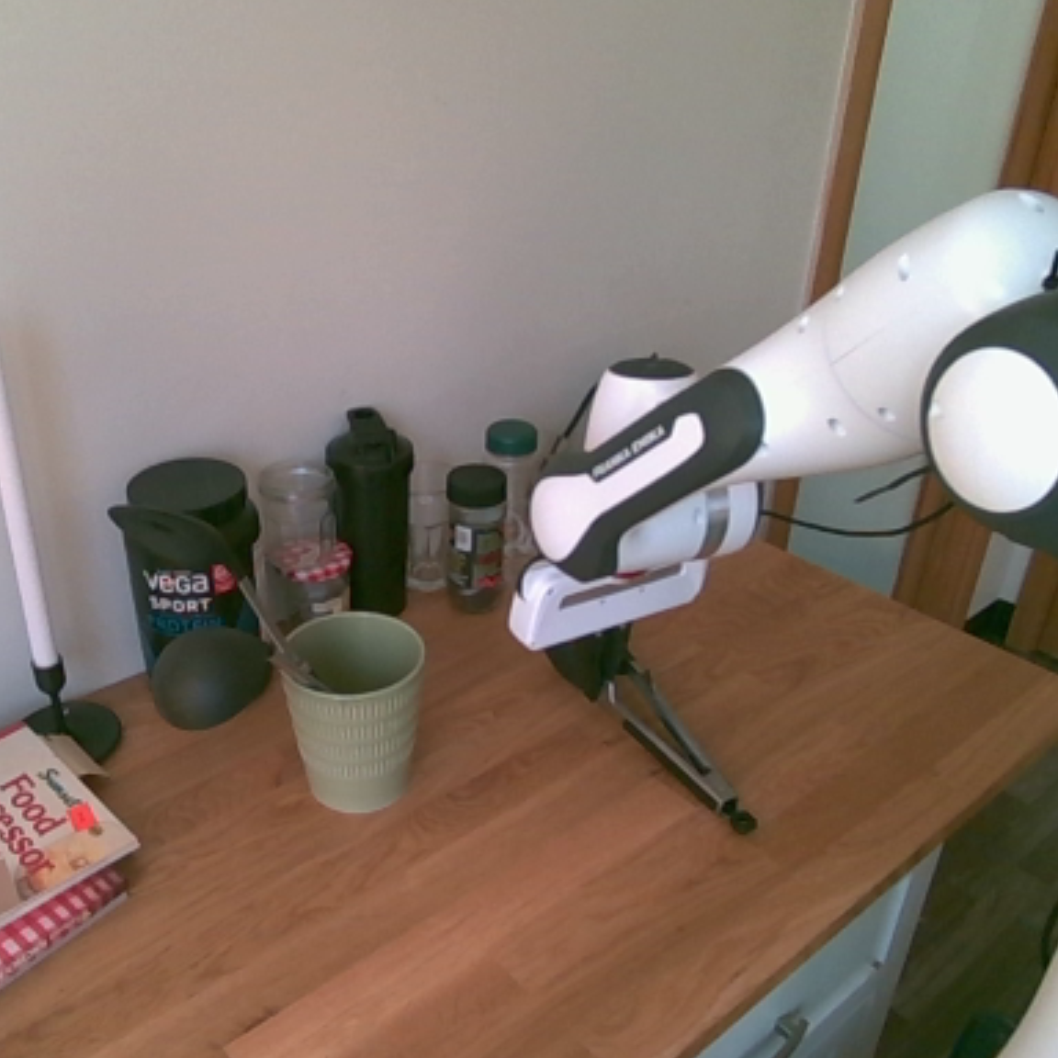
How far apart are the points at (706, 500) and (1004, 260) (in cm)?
31.9
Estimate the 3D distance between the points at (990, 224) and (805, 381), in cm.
12.7
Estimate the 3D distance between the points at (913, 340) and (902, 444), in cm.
8.0
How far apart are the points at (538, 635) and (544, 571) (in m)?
0.059
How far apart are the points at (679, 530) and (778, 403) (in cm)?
18.5
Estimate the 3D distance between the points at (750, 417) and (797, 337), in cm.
5.1
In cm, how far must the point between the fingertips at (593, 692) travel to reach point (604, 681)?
2.4
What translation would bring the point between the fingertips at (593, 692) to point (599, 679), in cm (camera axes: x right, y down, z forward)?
0.0, -1.6, -2.7
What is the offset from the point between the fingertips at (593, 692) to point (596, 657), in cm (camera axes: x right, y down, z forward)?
-0.6, -3.9, -4.6
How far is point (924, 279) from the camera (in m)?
0.533
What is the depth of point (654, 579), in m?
0.999
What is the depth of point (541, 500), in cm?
81.8
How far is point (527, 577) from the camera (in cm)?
94.1
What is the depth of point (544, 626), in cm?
96.1
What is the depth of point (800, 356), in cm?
62.1
